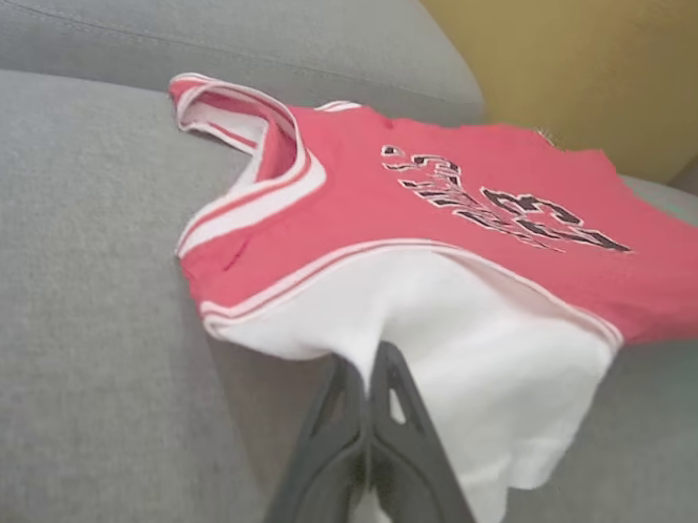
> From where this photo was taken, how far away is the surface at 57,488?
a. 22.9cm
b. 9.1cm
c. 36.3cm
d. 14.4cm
d
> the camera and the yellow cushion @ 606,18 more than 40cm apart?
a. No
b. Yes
b
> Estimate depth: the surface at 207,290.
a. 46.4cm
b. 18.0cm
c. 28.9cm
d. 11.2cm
b
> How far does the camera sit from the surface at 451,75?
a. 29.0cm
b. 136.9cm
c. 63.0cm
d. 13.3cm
c
